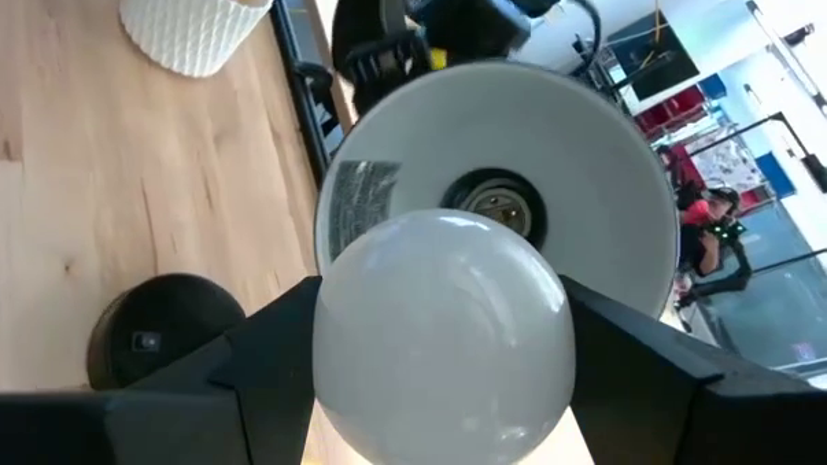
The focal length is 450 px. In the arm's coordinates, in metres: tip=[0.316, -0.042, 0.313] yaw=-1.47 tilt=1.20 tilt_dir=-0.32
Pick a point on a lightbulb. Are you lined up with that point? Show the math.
Lightbulb: at (439, 332)
Spot straight below the gripper: (56, 460)
Gap right in the image ≈ -0.017 m (measured in the arm's xy plane; from this camera angle, the point appears right of the landing spot)
Gap up in the image ≈ -0.019 m (measured in the arm's xy plane; from this camera angle, the point appears above the landing spot)
Image right, in the arm's axes = (cos(yaw), sin(yaw)) = (cos(-1.47), sin(-1.47)) = (0.101, -0.995)
Image up, in the arm's axes = (-sin(yaw), cos(yaw)) = (0.995, 0.101)
Move = gap right * image right + gap up * image up = -0.017 * (0.101, -0.995) + (-0.019) * (0.995, 0.101) = (-0.021, 0.015) m
Target = tip + move = (0.316, -0.042) + (-0.021, 0.015) = (0.295, -0.027) m
Distance to move = sqrt((-0.021)^2 + 0.015^2) = 0.026 m
Lined up (within 0.02 m)? 0.026 >= 0.02, so no
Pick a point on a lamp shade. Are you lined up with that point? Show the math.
Lamp shade: at (553, 143)
Spot straight below the gripper: (56, 460)
Gap right in the image ≈ 0.055 m
Gap up in the image ≈ 0.082 m
Image right, in the arm's axes = (cos(yaw), sin(yaw)) = (cos(-1.47), sin(-1.47)) = (0.101, -0.995)
Image up, in the arm's axes = (-sin(yaw), cos(yaw)) = (0.995, 0.101)
Move = gap right * image right + gap up * image up = 0.055 * (0.101, -0.995) + 0.082 * (0.995, 0.101) = (0.087, -0.046) m
Target = tip + move = (0.316, -0.042) + (0.087, -0.046) = (0.403, -0.088) m
Distance to move = sqrt(0.087^2 + (-0.046)^2) = 0.098 m
Lined up (within 0.02 m)? 0.098 >= 0.02, so no
